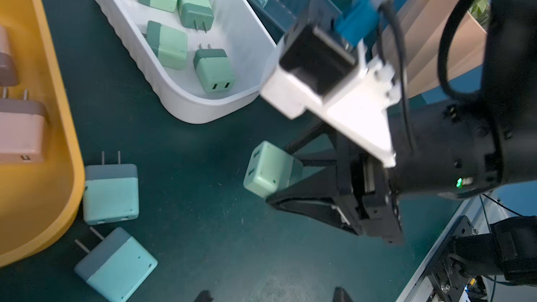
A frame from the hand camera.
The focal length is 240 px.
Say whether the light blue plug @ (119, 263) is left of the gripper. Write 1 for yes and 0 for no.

1

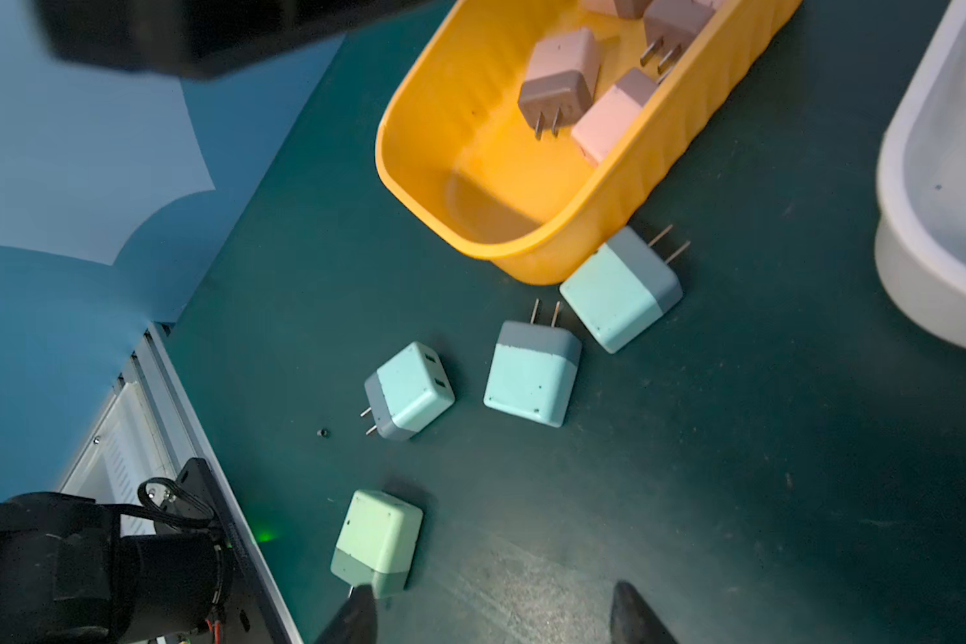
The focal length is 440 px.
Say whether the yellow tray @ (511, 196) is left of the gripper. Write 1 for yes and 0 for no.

0

